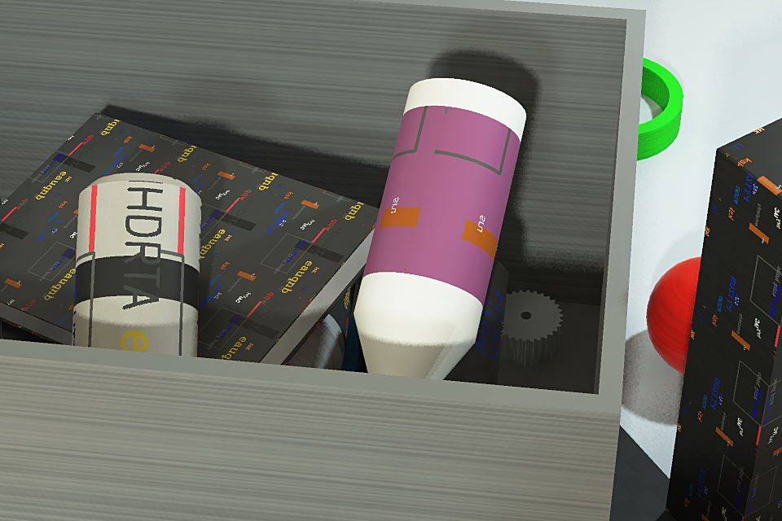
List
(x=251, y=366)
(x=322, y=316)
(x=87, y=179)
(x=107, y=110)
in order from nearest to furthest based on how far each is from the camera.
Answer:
1. (x=251, y=366)
2. (x=322, y=316)
3. (x=87, y=179)
4. (x=107, y=110)

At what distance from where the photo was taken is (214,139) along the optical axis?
1.075 m

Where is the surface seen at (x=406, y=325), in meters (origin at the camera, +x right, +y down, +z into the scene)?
(0.007, 0.030, 0.845)

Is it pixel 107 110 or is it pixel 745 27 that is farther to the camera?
pixel 745 27

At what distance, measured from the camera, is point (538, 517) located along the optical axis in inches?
32.20

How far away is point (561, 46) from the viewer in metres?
0.994

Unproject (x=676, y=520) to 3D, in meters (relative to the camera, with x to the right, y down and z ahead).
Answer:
(0.159, 0.145, 1.001)

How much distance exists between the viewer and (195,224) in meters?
0.883

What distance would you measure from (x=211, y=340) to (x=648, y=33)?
1.887ft

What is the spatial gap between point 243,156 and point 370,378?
0.330 metres

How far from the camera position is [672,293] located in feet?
3.445

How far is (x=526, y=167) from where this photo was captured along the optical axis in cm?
105.6

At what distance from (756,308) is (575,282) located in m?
0.266

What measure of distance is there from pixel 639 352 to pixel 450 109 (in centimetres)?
28.7

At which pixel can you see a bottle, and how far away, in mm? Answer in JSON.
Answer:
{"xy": [437, 228], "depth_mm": 856}

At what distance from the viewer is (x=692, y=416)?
0.941 metres

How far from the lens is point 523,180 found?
1063 mm

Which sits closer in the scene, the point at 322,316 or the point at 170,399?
the point at 170,399
